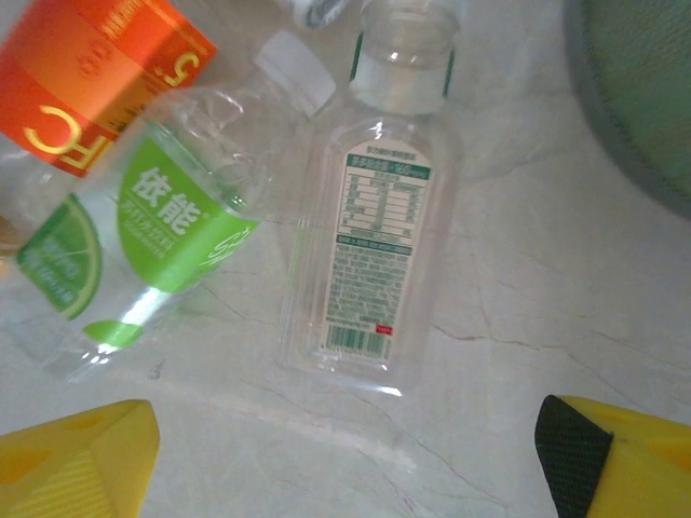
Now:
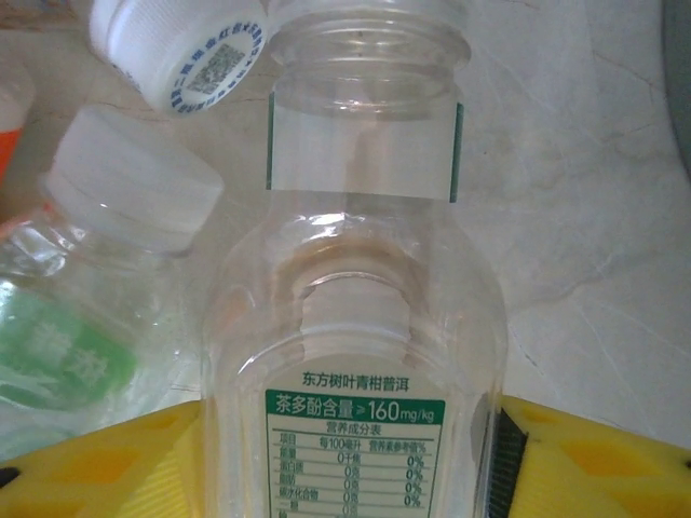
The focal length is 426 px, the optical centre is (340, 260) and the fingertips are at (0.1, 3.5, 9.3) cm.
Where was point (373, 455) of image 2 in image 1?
[394, 191]
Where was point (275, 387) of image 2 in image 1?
[353, 153]
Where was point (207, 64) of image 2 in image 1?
[324, 4]
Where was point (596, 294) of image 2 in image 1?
[526, 172]
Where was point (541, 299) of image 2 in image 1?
[492, 174]
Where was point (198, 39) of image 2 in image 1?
out of view
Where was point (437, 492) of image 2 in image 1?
[422, 216]
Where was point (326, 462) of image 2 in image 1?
[371, 193]
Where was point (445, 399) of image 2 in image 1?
[431, 168]
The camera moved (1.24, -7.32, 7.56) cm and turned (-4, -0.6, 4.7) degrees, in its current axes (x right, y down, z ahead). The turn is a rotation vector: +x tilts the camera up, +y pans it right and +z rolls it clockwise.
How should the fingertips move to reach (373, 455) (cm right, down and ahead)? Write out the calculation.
In image 1: (394, 191)
Lens distortion: small
With the camera's turn undone = (394, 191) rotated by (4, 0.6, -4.7) degrees = (392, 156)
Shift in y = 156 − 455 = -299 px
Pixels from centre = 156 − 260 = -104 px
Depth = (focal length × move down − pixels from centre × move ahead) / shift = (426 × (-7.32) − (-104) × 7.56) / (-299) = (-3118.32 − (-786.24)) / (-299) = -2332.08 / (-299) = 7.8 cm
Right of the camera = (x − centre x) × depth / focal length = (373 − 340) × 7.8 / 426 = 0.6 cm
Down from the camera = (y − centre y) × depth / focal length = (455 − 260) × 7.8 / 426 = 3.6 cm
From the fingertips = (right, down, depth) − fingertips = (0.6, 3.6, 7.8) − (0.1, 3.5, 9.3) = (0.5, 0.1, -1.5) cm
Would the fingertips close on that exact spot? yes
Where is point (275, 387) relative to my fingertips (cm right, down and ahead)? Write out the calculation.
In image 1: (353, 153)
Lens distortion: small
With the camera's turn undone = (353, 153) rotated by (4, 0.6, -4.7) degrees = (348, 120)
Shift in y = 120 − 387 = -267 px
Pixels from centre = 120 − 260 = -140 px
Depth = (focal length × move down − pixels from centre × move ahead) / shift = (426 × (-7.32) − (-140) × 7.56) / (-267) = (-3118.32 − (-1058.4)) / (-267) = -2059.92 / (-267) = 7.7 cm
Right of the camera = (x − centre x) × depth / focal length = (275 − 340) × 7.7 / 426 = -1.2 cm
Down from the camera = (y − centre y) × depth / focal length = (387 − 260) × 7.7 / 426 = 2.3 cm
From the fingertips = (right, down, depth) − fingertips = (-1.2, 2.3, 7.7) − (0.1, 3.5, 9.3) = (-1.3, -1.2, -1.6) cm
Would the fingertips close on that exact spot? maybe
